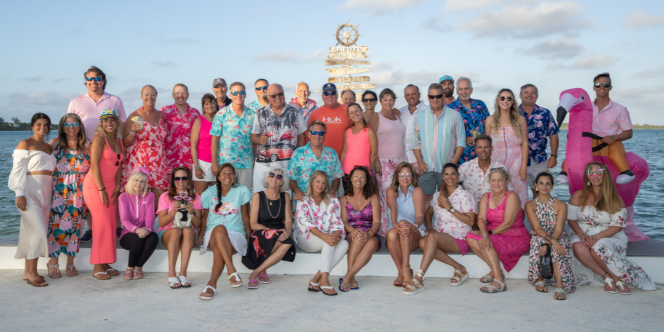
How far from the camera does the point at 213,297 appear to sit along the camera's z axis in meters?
3.81

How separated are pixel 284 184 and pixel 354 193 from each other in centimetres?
72

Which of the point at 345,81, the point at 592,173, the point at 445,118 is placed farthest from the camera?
the point at 345,81

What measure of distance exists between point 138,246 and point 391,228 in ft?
7.92

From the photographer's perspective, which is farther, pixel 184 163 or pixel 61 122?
pixel 184 163

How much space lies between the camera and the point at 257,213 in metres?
4.30

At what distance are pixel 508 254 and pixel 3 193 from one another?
19.2 meters

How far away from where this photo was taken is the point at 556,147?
5.19 m

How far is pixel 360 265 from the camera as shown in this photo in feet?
13.5

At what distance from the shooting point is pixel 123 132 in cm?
477

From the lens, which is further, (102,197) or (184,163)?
(184,163)

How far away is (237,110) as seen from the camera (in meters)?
4.88

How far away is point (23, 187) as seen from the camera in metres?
4.11

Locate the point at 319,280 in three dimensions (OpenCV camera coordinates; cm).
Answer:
(-11, 103, 405)

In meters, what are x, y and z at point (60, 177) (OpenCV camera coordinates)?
(-2.65, 0.12, 4.38)

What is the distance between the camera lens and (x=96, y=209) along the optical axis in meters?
4.32

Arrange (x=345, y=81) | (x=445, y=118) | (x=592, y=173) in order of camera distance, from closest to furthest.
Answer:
1. (x=592, y=173)
2. (x=445, y=118)
3. (x=345, y=81)

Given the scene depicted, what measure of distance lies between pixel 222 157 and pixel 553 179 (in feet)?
11.0

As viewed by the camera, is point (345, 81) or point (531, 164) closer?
point (531, 164)

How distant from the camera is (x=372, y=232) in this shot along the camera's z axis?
422cm

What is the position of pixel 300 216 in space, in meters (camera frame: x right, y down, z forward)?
(-0.30, 0.49, 4.36)

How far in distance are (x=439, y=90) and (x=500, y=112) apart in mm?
687

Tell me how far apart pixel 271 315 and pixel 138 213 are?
187cm
